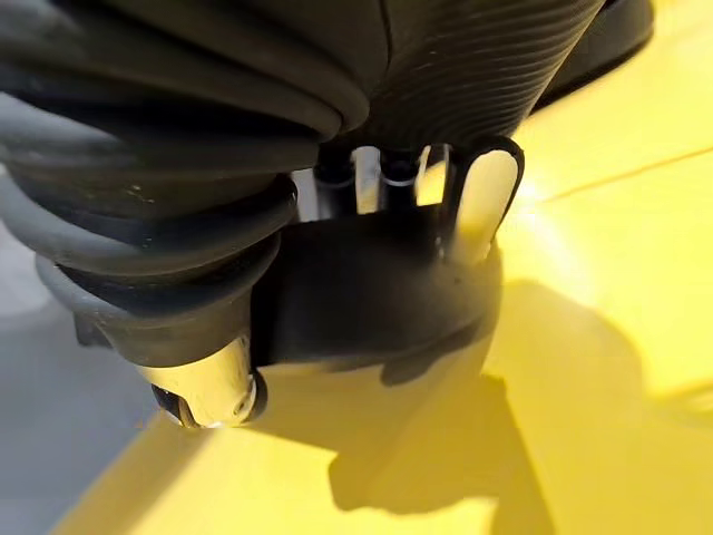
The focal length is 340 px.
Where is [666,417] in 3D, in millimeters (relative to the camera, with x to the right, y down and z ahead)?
(81, 35, 85)

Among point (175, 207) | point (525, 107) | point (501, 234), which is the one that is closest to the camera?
point (175, 207)

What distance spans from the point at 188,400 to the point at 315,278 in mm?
44

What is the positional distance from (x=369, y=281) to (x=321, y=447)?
0.08 m

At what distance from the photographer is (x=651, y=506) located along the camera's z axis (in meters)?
0.08

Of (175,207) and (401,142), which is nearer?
(175,207)

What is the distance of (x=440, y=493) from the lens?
102 mm

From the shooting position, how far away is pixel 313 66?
51mm

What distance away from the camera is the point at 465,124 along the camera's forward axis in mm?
76

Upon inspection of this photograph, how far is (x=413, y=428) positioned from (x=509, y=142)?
96mm

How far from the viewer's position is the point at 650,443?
84 mm

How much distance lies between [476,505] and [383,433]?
40mm

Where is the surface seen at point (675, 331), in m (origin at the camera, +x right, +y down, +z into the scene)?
(0.095, 0.015, 0.097)

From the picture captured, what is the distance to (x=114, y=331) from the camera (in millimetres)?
63

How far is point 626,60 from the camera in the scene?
222 mm

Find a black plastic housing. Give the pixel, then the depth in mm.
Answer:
(368, 290), 102 mm

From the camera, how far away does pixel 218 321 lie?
0.07 metres

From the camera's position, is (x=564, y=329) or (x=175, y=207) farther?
(x=564, y=329)
